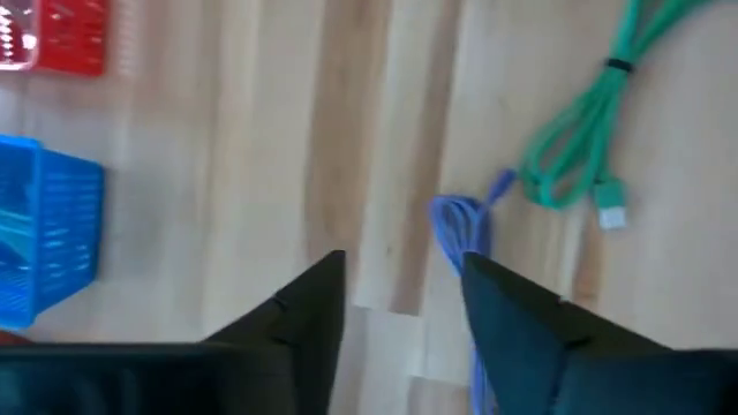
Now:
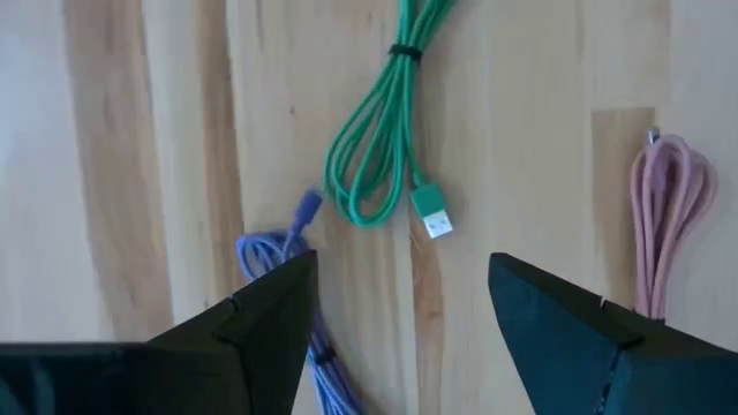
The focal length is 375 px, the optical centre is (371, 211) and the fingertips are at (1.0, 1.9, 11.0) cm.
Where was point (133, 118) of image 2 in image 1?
[364, 82]
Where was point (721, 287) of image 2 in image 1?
out of view
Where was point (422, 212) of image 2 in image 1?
[601, 205]
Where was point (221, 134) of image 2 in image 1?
[437, 110]
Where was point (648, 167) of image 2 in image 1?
out of view
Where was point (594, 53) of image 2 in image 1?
out of view
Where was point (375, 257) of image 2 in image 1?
[546, 238]
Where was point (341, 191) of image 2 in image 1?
[536, 175]
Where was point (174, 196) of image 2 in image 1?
[385, 152]
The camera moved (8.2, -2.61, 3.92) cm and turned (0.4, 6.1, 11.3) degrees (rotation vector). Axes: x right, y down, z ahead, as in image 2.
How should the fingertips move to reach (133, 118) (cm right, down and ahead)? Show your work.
Match in image 1: (364, 82)
Lens distortion: small
With the camera's turn undone = (364, 82) rotated by (-0.4, -6.1, -11.3) degrees = (299, 91)
Parallax in x = 299 - 133 = 166 px
Pixels from centre = 299 - 371 = -72 px
Depth = (focal length · move right - pixels from centre · move ahead) / parallax = (375 · 8.2 - (-72) · 3.92) / 166 = (3075 - (-282.24)) / 166 = 3357.24 / 166 = 20.2 cm
Right of the camera ≈ -13.0 cm
Down from the camera ≈ -5.1 cm
From the fingertips = (right, down, depth) - fingertips = (-13.0, -5.1, 20.2) - (1.0, 1.9, 11.0) = (-14.0, -7.0, 9.2) cm
Between the fingers? no
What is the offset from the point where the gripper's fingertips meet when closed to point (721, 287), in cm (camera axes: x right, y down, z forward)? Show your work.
Match in image 1: out of view, so can't triangulate
Depth ≈ 19.0 cm
Right of the camera ≈ 18.0 cm
Down from the camera ≈ 3.9 cm
From the fingertips = (right, down, depth) - fingertips = (18.0, 3.9, 19.0) - (1.0, 1.9, 11.0) = (17.0, 2.0, 8.0) cm
Between the fingers? no
